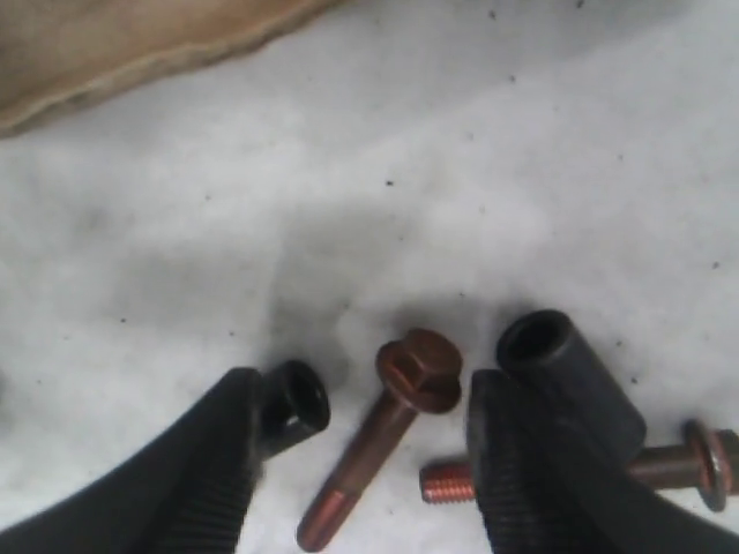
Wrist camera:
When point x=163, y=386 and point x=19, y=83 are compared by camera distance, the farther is point x=163, y=386.
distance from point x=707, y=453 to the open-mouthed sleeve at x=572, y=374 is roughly 5 centimetres
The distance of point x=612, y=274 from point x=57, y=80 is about 12 centimetres.
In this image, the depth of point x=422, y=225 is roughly 12 centimetres.
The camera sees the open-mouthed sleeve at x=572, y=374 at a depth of 12 centimetres.
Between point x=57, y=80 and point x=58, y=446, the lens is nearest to point x=57, y=80.
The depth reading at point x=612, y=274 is 13 centimetres.
